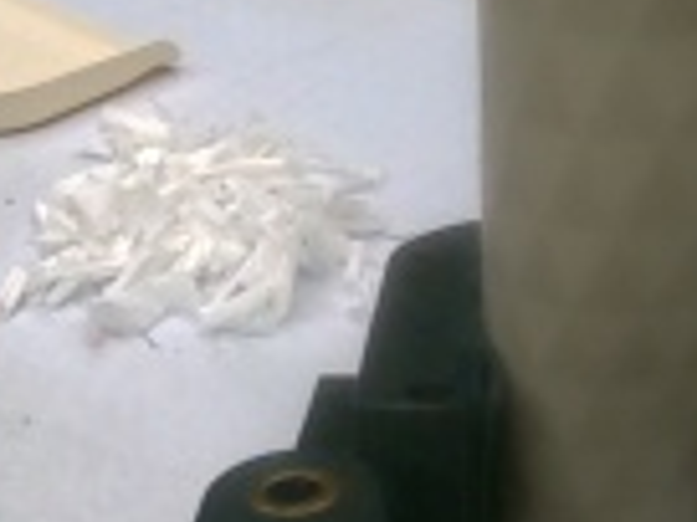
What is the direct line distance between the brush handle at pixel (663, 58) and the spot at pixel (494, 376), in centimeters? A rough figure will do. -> 3 centimetres
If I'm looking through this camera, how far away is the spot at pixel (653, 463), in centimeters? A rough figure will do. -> 9 centimetres
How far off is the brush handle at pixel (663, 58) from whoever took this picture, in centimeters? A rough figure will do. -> 7 centimetres
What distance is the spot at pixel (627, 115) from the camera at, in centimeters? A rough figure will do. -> 7 centimetres
